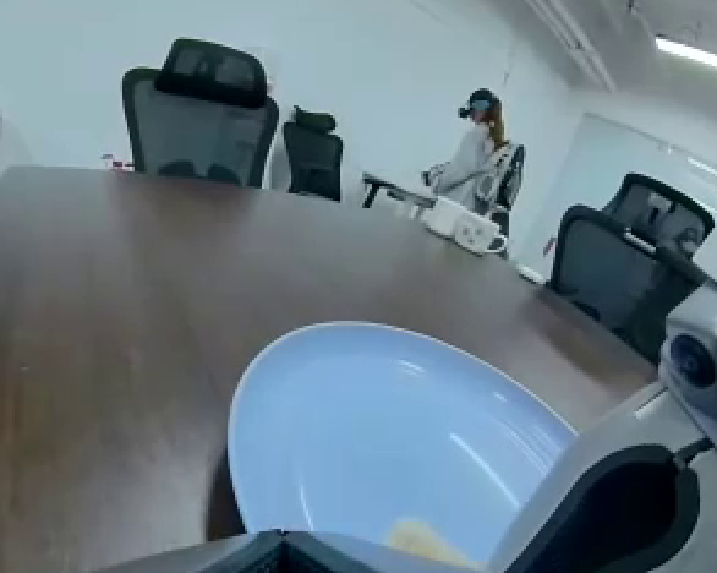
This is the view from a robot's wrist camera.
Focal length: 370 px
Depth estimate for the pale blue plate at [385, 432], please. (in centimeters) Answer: 21.8
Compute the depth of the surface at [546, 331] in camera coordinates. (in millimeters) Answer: 627
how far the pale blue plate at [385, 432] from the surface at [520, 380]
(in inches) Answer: 9.3
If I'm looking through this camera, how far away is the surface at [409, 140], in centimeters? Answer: 385.9
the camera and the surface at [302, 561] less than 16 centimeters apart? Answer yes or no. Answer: yes
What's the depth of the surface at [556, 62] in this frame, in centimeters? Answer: 503.9
